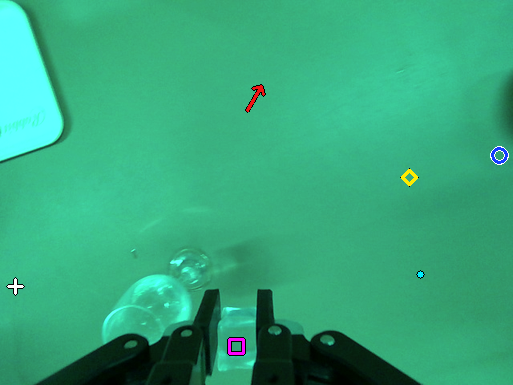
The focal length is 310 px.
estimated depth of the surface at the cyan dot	47 centimetres
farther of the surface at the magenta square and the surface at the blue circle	The surface at the blue circle
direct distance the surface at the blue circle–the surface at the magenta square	49 centimetres
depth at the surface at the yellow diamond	46 centimetres
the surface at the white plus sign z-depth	52 centimetres
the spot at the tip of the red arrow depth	46 centimetres
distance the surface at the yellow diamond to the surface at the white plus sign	67 centimetres
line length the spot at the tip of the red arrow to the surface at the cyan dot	37 centimetres
